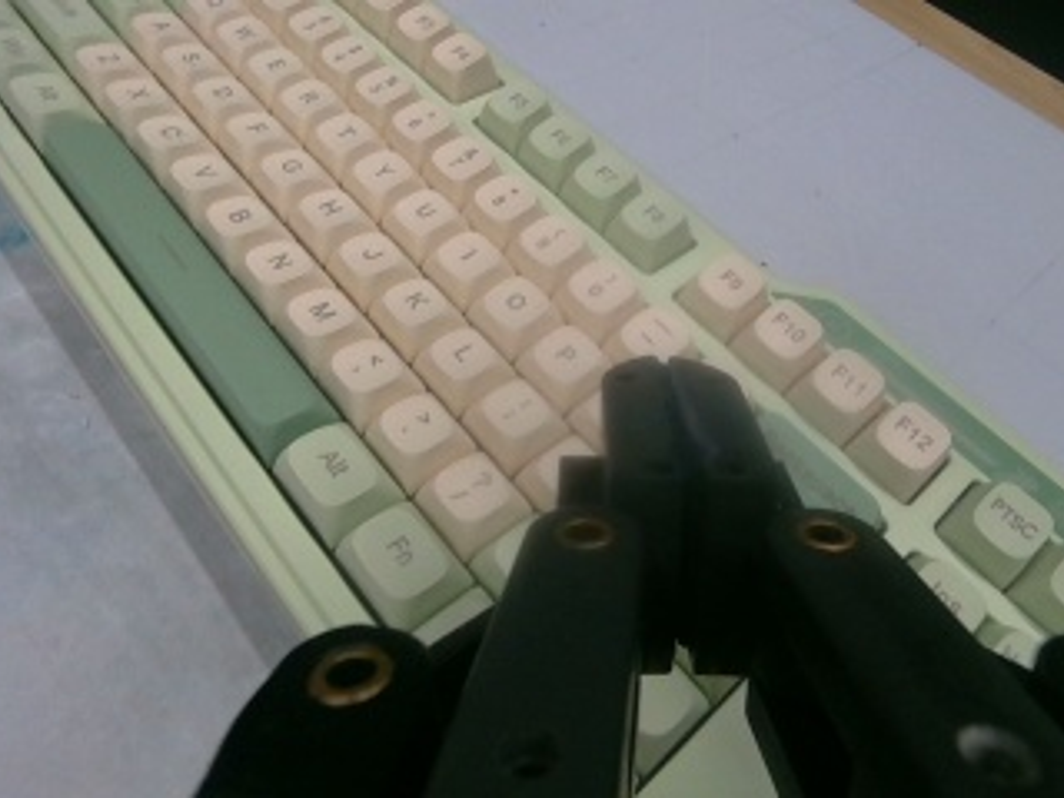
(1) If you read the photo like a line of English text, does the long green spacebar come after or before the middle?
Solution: before
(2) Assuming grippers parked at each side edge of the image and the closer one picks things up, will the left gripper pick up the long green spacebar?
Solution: yes
